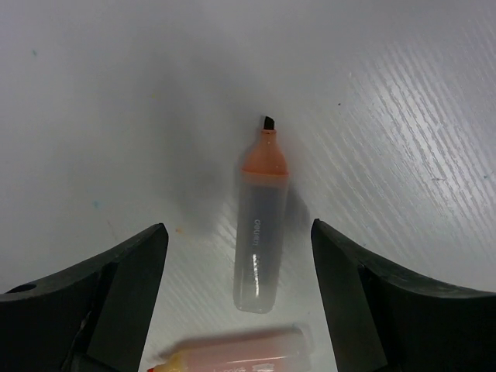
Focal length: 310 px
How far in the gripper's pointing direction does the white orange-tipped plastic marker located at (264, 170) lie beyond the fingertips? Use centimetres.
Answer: 1.5 cm
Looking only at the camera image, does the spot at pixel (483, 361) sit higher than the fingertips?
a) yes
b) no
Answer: b
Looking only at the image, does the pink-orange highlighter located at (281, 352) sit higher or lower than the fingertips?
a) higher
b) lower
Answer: b
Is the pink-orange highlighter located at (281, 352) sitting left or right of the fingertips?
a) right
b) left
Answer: a
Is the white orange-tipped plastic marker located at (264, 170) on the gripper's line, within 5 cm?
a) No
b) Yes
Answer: b
